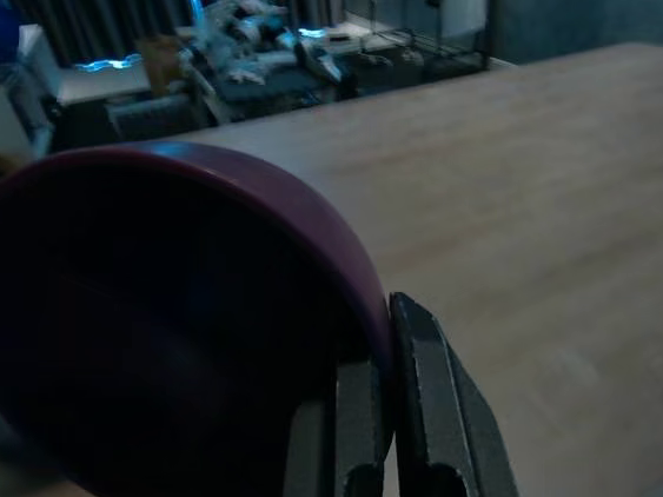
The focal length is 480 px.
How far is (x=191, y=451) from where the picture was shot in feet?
0.434

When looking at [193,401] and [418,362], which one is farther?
[193,401]

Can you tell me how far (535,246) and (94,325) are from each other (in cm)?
35.7

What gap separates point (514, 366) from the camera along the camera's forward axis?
29.6cm

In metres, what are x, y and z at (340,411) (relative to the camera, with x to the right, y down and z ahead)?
(0.001, 0.024, 0.070)

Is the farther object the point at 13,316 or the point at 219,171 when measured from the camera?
the point at 13,316

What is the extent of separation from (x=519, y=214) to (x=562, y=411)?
0.718ft

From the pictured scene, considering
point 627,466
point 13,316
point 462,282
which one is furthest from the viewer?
point 462,282

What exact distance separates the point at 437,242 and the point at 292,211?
1.152 feet

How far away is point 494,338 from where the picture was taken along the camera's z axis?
317 millimetres

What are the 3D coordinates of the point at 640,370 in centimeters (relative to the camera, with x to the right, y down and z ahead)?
(18.7, 7.4, 28.6)

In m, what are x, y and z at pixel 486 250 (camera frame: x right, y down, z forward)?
(0.130, 0.002, 0.400)

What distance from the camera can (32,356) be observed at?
11.7 centimetres

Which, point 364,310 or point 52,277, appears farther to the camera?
point 52,277

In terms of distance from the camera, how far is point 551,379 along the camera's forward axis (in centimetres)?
28.6

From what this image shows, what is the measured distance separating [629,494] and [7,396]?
0.262 m

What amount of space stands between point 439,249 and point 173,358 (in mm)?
300

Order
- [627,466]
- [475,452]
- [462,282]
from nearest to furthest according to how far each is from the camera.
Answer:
1. [475,452]
2. [627,466]
3. [462,282]

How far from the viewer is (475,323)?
1.084ft

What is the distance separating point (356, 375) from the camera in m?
0.076

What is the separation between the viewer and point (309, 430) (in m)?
0.071

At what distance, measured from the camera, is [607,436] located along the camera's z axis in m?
0.253

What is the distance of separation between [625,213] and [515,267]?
5.62 inches
